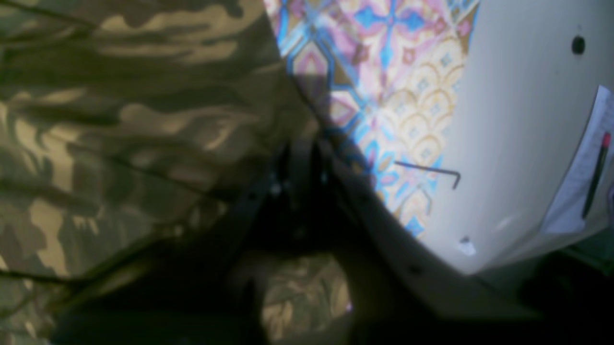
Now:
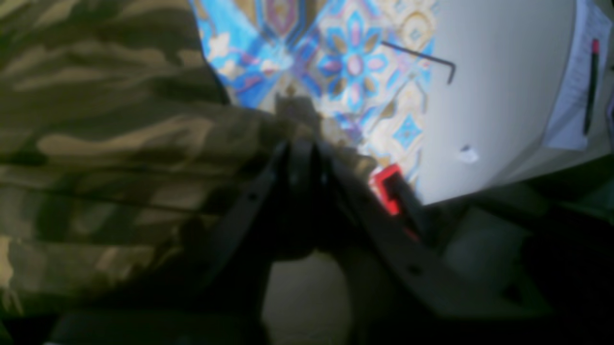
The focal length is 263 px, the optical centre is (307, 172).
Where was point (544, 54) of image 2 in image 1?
[547, 158]
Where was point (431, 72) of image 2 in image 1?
[438, 181]
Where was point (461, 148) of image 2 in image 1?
[461, 240]
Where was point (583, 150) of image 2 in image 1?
[580, 231]
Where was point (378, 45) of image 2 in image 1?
[391, 164]
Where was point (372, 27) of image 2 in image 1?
[387, 151]
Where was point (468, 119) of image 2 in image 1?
[470, 215]
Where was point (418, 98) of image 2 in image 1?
[424, 203]
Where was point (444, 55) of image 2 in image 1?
[450, 167]
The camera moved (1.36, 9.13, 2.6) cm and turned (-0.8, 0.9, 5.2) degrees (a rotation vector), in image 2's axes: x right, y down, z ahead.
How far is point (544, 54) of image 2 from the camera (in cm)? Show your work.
In image 1: (547, 158)
Lens distortion: small
Corrected for the turn = (547, 158) rotated by (0.8, -0.9, -5.2) degrees = (537, 133)
Parallax in y = 133 − 54 = 79 px
Pixels from centre = 133 − 172 = -39 px
Depth = (focal length × move down − pixels from centre × move ahead) ÷ parallax = (263 × 9.13 − (-39) × 2.6) ÷ 79 = (2401.19 − (-101.4)) ÷ 79 = 2502.59 ÷ 79 = 31.7 cm
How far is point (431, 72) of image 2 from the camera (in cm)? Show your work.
In image 1: (438, 181)
Lens distortion: small
Corrected for the turn = (438, 181) rotated by (0.8, -0.9, -5.2) degrees = (433, 166)
Parallax in y = 166 − 72 = 94 px
Pixels from centre = 166 − 172 = -6 px
Depth = (focal length × move down − pixels from centre × move ahead) ÷ parallax = (263 × 9.13 − (-6) × 2.6) ÷ 94 = (2401.19 − (-15.6)) ÷ 94 = 2416.79 ÷ 94 = 25.7 cm
